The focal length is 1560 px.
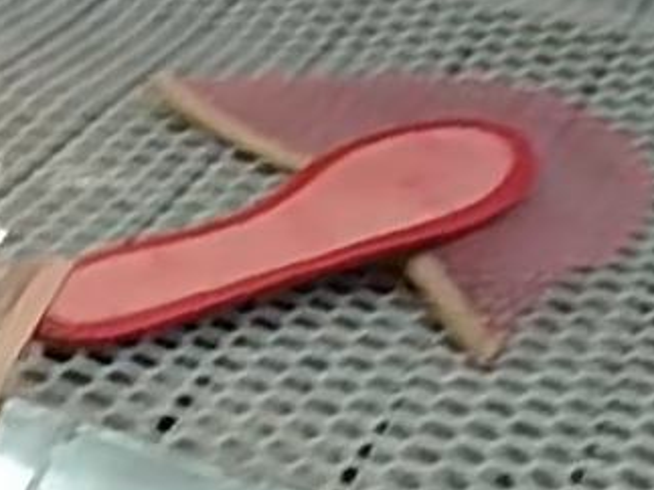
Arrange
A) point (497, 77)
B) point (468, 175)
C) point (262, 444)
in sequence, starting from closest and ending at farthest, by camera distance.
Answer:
1. point (262, 444)
2. point (468, 175)
3. point (497, 77)

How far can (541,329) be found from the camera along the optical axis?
0.580 meters

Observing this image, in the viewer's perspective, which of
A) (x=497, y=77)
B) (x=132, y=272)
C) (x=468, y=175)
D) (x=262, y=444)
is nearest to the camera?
(x=262, y=444)

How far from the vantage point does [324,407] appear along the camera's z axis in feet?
1.754

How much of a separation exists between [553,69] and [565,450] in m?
0.283

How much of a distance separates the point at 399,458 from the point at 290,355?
0.066 meters

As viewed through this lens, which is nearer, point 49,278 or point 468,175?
point 49,278

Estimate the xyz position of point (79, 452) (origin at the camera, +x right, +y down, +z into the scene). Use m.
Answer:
(-0.074, 0.062, 0.465)

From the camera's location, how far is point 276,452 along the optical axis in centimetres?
50.9

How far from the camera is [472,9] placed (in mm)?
799

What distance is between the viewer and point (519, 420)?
536mm

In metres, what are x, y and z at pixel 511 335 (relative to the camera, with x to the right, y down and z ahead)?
(0.067, 0.033, 0.572)

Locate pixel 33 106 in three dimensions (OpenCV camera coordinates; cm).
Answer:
(-13.6, -6.4, 71.4)

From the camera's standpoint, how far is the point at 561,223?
62.8cm

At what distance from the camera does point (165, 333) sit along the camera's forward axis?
1.828 ft

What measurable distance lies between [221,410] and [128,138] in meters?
0.197

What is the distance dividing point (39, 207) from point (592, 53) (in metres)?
0.286

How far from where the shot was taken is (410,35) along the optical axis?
785 mm

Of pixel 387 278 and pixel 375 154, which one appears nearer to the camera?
pixel 387 278

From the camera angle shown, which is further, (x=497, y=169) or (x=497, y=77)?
(x=497, y=77)

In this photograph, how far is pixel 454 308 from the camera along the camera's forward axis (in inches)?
22.92

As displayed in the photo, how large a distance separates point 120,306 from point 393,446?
0.383ft

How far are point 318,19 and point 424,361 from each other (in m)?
0.290
